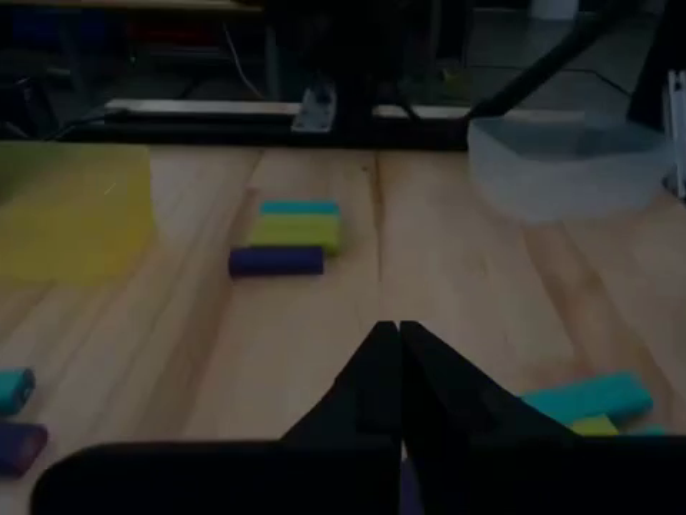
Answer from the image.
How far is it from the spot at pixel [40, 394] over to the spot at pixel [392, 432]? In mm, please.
approximately 299 mm
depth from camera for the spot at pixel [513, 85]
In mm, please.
approximately 552 mm
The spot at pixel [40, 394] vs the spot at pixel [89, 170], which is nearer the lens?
the spot at pixel [40, 394]
